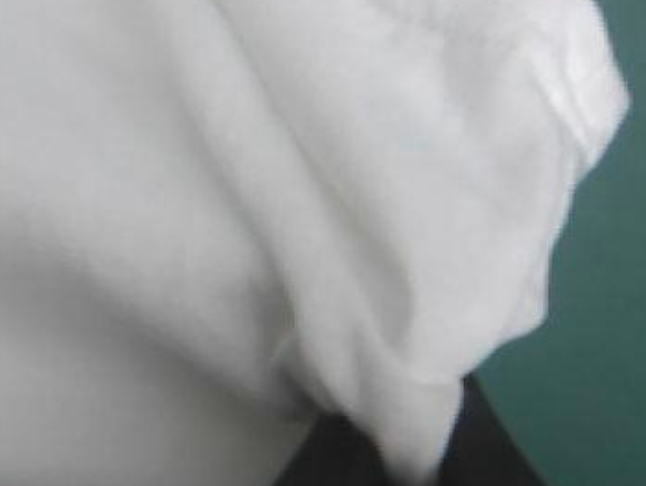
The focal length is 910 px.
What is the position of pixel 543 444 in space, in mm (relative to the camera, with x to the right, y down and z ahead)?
(60, 54, 245)

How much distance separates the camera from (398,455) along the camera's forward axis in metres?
0.101

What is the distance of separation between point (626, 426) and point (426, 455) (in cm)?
16.4

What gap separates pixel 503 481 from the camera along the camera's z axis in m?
0.090

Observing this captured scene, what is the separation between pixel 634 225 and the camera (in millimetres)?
236

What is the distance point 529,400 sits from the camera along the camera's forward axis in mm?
243

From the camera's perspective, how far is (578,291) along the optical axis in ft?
0.782

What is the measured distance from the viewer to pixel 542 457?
0.807ft

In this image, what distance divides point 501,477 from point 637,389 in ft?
0.550

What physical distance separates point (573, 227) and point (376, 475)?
0.511 ft

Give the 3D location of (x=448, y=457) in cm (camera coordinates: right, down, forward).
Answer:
(1.3, 2.2, 9.6)

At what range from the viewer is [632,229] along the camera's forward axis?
236 millimetres

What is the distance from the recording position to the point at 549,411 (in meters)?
0.244

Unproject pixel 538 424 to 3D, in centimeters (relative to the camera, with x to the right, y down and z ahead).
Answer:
(5.8, 4.9, 24.4)

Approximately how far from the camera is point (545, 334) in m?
0.240
